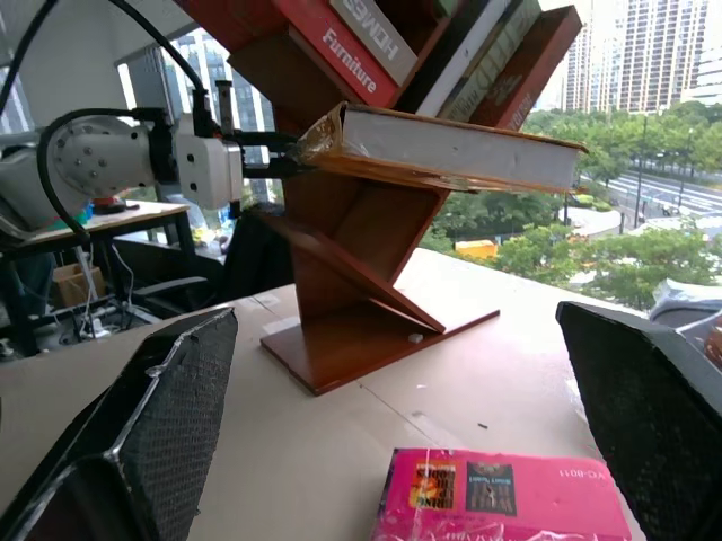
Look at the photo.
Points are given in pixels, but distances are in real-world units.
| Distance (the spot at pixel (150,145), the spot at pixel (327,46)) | 156 mm |
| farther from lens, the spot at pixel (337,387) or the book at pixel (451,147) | the spot at pixel (337,387) |
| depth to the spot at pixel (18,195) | 333 mm |
